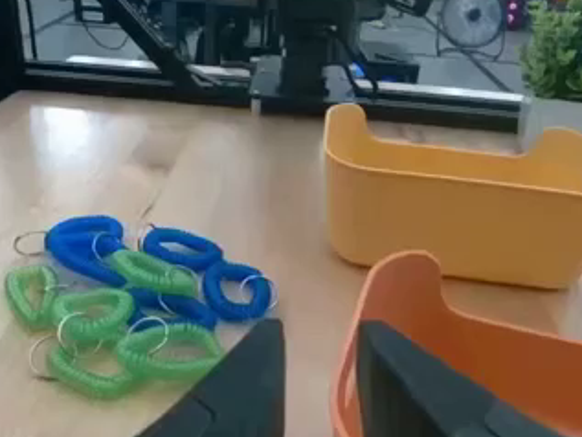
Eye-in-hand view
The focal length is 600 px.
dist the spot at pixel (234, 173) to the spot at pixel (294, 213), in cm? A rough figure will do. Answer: 10
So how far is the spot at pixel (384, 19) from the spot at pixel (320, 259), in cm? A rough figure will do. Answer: 28
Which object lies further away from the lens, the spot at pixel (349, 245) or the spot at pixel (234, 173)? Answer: spot at pixel (234, 173)
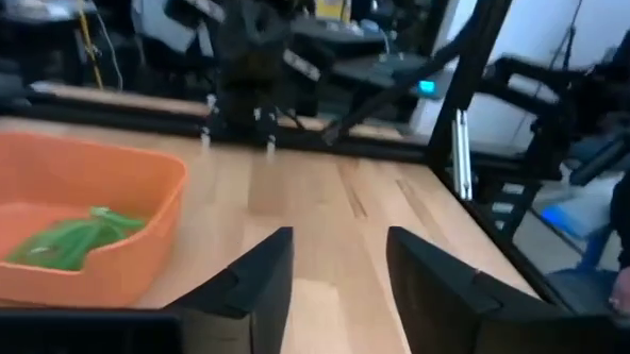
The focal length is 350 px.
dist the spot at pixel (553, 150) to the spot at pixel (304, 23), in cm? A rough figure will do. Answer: 83
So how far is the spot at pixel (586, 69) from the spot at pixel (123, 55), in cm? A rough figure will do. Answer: 290
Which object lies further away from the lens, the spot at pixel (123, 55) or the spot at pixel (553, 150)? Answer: spot at pixel (123, 55)
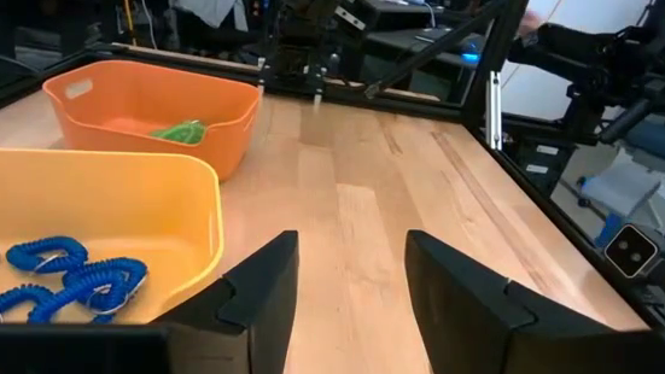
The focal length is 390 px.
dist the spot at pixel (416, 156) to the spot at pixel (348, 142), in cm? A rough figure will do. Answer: 11
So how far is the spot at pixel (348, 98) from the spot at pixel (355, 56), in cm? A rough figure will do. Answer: 51
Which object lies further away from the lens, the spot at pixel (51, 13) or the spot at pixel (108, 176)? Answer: spot at pixel (51, 13)
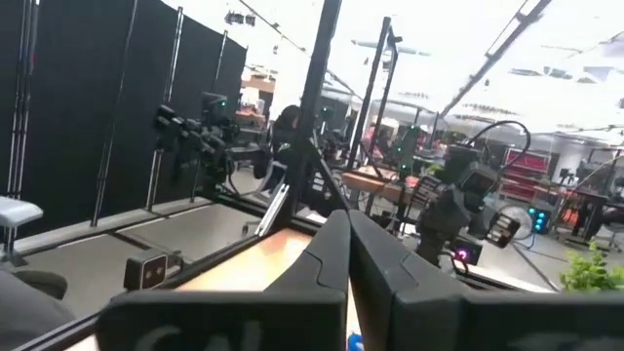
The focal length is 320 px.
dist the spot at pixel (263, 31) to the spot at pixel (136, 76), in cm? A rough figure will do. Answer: 195
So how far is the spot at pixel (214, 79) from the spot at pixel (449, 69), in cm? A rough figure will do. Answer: 285
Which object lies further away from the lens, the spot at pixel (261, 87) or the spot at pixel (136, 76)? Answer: spot at pixel (261, 87)
